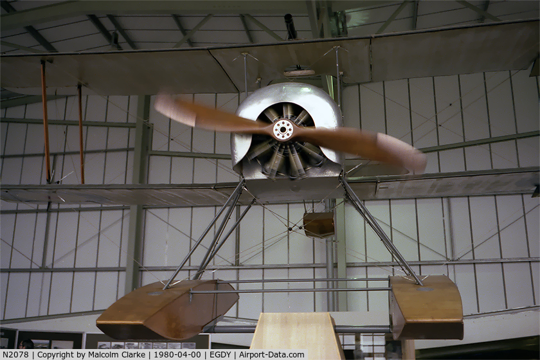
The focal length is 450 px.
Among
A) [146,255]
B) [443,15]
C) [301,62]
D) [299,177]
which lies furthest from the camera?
[146,255]

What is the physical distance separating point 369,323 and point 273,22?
9201 millimetres

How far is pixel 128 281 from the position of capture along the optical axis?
1562cm

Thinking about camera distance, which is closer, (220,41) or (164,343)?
(164,343)

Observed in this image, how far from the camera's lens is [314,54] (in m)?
6.12

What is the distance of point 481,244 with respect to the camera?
13.8 metres

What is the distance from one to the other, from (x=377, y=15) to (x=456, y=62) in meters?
7.62

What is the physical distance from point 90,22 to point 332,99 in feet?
37.5

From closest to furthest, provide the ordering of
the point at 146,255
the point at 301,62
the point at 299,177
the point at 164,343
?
the point at 299,177, the point at 301,62, the point at 164,343, the point at 146,255

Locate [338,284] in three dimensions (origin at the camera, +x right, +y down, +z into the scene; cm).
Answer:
(208, 317, 1372)

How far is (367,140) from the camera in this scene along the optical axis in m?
4.83

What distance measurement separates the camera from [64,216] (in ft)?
55.6

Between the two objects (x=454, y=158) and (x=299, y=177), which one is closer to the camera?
(x=299, y=177)

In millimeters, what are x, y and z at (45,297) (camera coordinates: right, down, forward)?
(-8248, 4330, 16578)

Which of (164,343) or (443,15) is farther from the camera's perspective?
(443,15)

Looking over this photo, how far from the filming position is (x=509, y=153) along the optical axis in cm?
1370

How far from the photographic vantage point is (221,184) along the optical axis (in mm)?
6512

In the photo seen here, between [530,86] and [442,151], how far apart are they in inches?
123

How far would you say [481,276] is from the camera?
44.9ft

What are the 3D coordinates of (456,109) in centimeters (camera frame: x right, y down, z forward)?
(607, -229, 1468)

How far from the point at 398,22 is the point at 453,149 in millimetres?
4356

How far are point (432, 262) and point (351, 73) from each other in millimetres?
9433

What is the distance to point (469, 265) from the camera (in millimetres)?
13844
